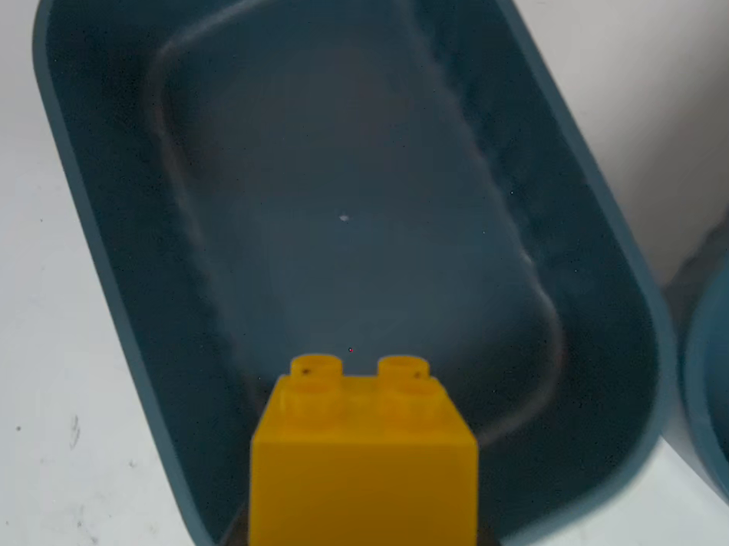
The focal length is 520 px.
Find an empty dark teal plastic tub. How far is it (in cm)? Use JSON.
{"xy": [68, 99], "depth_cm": 19.0}
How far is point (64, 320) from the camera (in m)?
0.239
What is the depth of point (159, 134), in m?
0.242
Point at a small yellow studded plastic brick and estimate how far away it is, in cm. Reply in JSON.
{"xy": [362, 519], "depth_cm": 7.0}
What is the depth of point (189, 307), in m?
0.213
